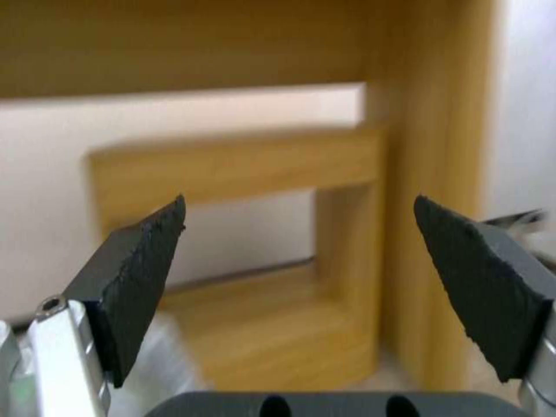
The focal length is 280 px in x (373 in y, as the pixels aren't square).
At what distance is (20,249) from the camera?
872 mm

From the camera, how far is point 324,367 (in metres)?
0.674

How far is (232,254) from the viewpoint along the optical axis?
3.527 feet

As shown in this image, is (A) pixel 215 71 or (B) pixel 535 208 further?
(B) pixel 535 208

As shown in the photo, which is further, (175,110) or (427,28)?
(175,110)

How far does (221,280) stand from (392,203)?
672 mm

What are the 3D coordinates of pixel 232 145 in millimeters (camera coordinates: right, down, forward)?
(-90, -84, 525)

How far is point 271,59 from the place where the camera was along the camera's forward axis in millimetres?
716

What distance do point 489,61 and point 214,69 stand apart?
55.6 cm

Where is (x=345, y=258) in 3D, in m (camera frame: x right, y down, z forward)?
(0.184, 0.112, 0.789)

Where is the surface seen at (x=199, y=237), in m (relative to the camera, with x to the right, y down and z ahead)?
(-0.297, 0.088, 1.024)

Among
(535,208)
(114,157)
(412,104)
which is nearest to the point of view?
(114,157)

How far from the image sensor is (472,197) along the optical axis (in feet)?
1.628

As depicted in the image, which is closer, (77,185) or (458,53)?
(458,53)

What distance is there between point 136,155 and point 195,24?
0.290 m

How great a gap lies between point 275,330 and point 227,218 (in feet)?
1.318

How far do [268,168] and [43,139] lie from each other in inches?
29.75

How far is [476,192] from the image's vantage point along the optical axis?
1.610ft

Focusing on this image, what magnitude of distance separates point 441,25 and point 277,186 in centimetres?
38.0

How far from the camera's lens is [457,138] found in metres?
0.511

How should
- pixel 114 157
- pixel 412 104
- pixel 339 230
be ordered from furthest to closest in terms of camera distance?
pixel 339 230
pixel 412 104
pixel 114 157

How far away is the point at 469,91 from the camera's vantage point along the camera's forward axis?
47.5 centimetres

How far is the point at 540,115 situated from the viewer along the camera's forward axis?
140.3cm
